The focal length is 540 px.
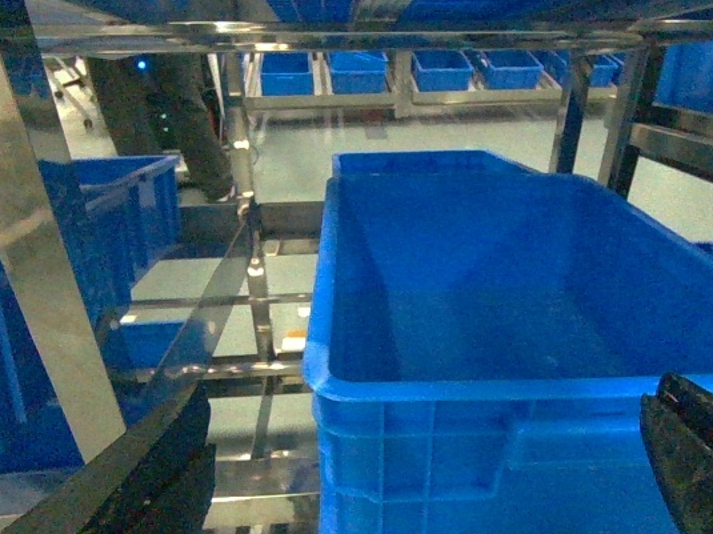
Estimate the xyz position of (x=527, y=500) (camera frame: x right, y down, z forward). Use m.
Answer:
(0.099, 0.136, 0.307)

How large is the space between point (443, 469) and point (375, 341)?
0.336 m

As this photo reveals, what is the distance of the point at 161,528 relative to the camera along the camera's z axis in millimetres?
83

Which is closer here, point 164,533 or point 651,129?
point 164,533

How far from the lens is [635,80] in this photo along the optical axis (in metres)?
0.948

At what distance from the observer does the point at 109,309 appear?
0.367 m

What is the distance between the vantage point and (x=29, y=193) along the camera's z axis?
289mm

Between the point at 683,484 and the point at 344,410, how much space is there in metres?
0.197

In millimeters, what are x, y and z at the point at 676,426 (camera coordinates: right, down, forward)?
(56, 28, 92)

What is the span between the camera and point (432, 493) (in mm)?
300

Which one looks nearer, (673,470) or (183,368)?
(673,470)

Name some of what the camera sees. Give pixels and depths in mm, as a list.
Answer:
- deep blue crate [521,330]: 636 mm
- shelf [27,265]: 312 mm

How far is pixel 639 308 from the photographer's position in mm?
527

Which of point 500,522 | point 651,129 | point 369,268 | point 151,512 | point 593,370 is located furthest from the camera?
point 651,129

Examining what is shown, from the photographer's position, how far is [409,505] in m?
0.306

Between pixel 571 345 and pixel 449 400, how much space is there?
39.8 centimetres

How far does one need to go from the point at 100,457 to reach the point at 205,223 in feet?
3.454

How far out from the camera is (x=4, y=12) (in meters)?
0.259
